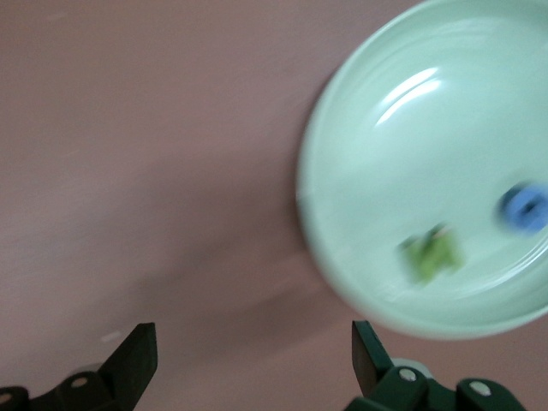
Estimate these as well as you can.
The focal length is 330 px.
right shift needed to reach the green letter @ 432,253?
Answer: yes
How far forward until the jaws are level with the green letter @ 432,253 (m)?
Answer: 0.058 m
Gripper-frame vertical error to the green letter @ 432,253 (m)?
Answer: 0.022 m up
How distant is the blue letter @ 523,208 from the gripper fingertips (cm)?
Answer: 18.6 cm
